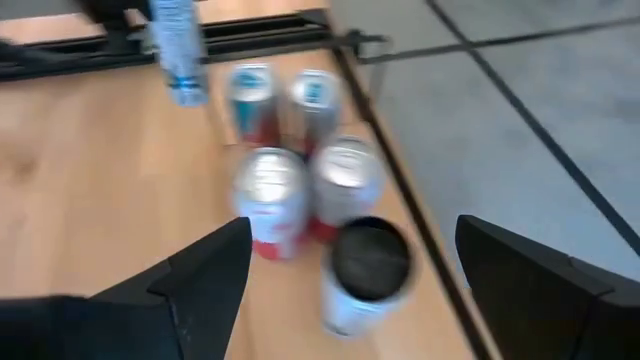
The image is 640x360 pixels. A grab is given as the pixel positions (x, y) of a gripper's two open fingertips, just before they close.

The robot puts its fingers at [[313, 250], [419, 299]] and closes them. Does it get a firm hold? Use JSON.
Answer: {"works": true}

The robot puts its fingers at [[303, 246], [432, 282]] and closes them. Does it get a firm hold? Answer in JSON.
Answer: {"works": true}

